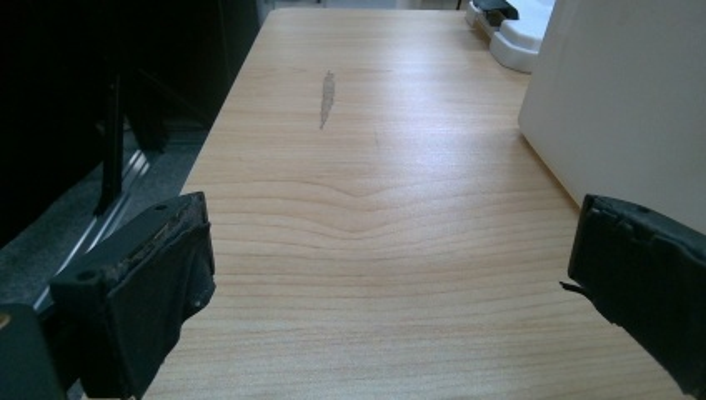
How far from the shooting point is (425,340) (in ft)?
0.43

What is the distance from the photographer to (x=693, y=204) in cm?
12.9

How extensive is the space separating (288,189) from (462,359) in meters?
0.12

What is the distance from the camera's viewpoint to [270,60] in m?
0.32

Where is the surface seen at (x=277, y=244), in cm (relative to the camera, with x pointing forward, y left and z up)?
(16.3, 3.4, -2.0)

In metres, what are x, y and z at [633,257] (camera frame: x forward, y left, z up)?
(0.071, -0.055, -0.011)

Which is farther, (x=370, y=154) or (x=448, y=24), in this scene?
(x=448, y=24)

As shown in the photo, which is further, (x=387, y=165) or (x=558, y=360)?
(x=387, y=165)

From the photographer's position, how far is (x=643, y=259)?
0.07m

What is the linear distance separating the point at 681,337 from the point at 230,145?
8.35 inches

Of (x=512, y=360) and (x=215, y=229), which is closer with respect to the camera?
(x=512, y=360)

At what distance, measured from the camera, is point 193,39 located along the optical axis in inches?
44.81

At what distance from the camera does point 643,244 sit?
6.9 centimetres

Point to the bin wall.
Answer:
(633, 100)

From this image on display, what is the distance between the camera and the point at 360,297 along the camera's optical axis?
0.14 meters

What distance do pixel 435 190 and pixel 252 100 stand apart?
0.15m

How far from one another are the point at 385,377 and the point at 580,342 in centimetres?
7.5

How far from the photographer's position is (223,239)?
16.4 centimetres
